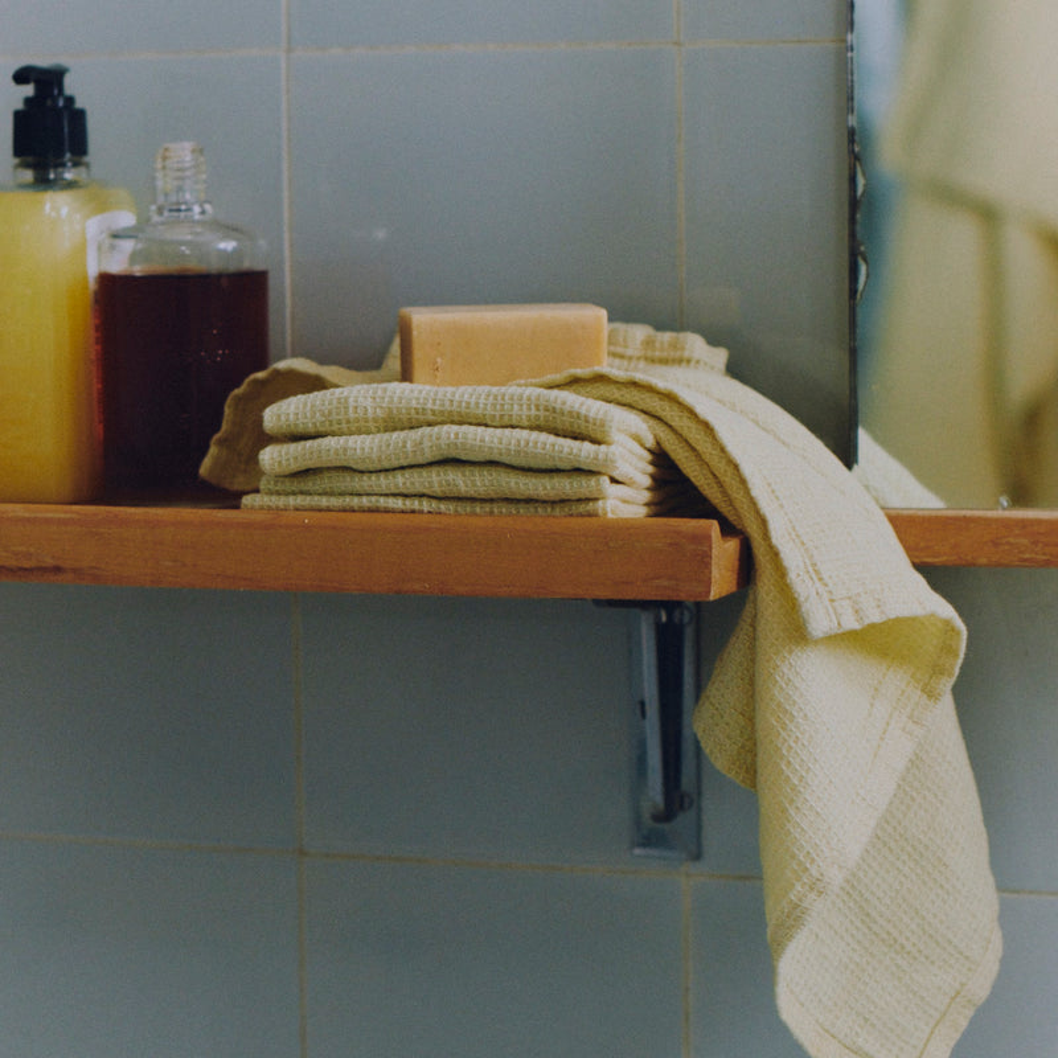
Q1. Distance between the pump nozzle at [48, 119] and the soap dispenser bottle at [176, 329] please
[A] 0.046 metres [B] 0.102 metres
A1. B

Q2. How far is the metal shelf bracket from me, looking through this camera?
[A] 0.530 metres [B] 0.309 metres [C] 0.907 metres
A2. C

Q3. Please report the distance between the lens and the pump nozzle at [48, 119].
[A] 0.552 metres [B] 1.920 metres [C] 0.836 metres [D] 1.267 metres
A3. C

Q4. What's the depth to the soap dispenser bottle at [176, 329]?
[A] 0.263 metres [B] 0.841 metres [C] 0.470 metres
A4. B

Q5. What is the depth value of the bar of soap?
[A] 0.530 metres [B] 1.197 metres [C] 0.797 metres [D] 1.798 metres
A5. C

Q6. Would you say the spot at [605, 849] lies more than 2 metres from where the camera is?
[A] No [B] Yes
A6. A

Q7. Let me check the distance from the spot at [246, 404] to the bar of soap at [497, 343].
[A] 0.119 metres [B] 0.054 metres
A7. A

